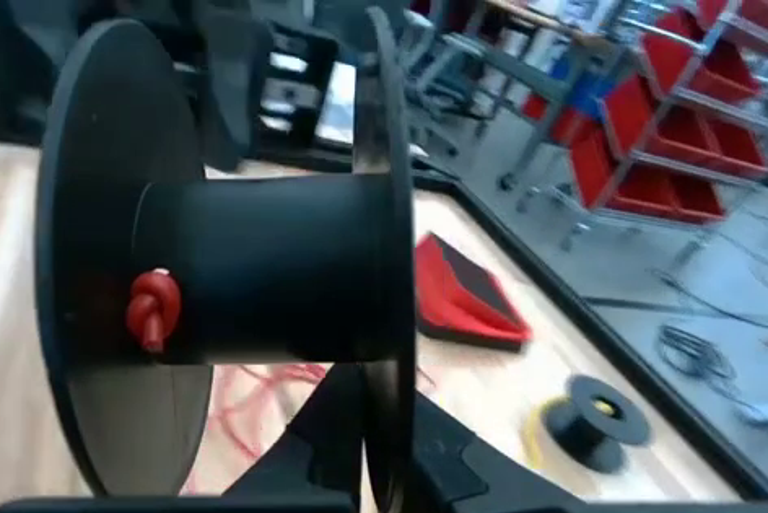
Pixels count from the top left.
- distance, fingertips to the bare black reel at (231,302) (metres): 0.034
